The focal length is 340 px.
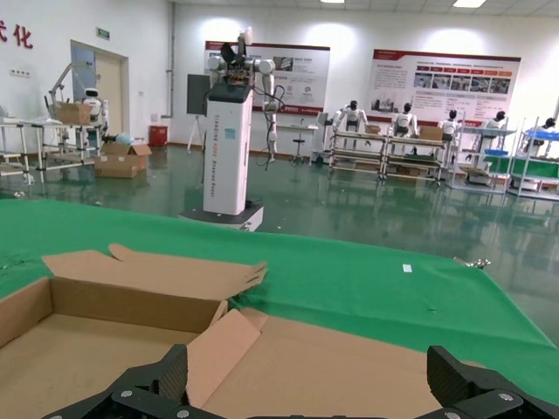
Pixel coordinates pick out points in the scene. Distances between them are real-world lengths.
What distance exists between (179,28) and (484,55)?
5796mm

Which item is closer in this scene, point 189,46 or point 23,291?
point 23,291

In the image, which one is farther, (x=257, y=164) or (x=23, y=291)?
(x=257, y=164)

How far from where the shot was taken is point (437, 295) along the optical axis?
1.955 ft

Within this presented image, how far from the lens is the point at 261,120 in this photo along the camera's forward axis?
21.194ft

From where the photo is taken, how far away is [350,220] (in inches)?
147.12

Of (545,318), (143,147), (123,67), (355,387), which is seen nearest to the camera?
(355,387)

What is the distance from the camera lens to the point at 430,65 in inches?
242.58

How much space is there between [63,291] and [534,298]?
2855 millimetres

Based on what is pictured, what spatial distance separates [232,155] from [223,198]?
34.0 centimetres

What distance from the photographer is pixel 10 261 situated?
59.2cm

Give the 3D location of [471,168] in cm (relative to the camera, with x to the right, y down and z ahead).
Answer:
(327.6, -73.7, 586.5)

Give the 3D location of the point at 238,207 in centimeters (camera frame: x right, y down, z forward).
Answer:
(-33.4, -3.3, 269.9)

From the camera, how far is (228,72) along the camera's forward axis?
2562 mm

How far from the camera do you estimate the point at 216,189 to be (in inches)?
102.98

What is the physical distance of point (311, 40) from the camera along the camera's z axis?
6.412m

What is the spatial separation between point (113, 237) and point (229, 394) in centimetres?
52.1

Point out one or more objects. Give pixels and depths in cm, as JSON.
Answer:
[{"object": "glossy dark green hall floor", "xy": [367, 205], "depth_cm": 433.2}]
